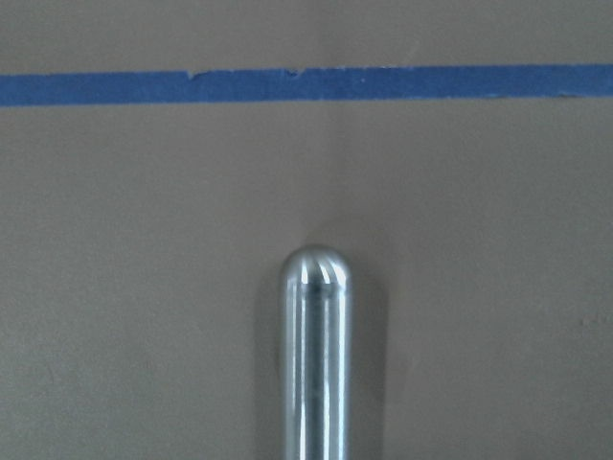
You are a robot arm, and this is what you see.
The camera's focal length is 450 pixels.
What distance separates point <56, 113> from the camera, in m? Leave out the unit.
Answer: 0.144
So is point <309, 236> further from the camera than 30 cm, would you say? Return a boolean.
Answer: False
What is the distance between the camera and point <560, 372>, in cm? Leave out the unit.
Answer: 16.5
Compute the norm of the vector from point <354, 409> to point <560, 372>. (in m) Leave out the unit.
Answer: 0.078
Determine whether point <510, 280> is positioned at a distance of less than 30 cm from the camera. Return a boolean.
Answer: True
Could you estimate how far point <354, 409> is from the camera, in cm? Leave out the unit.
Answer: 17.0
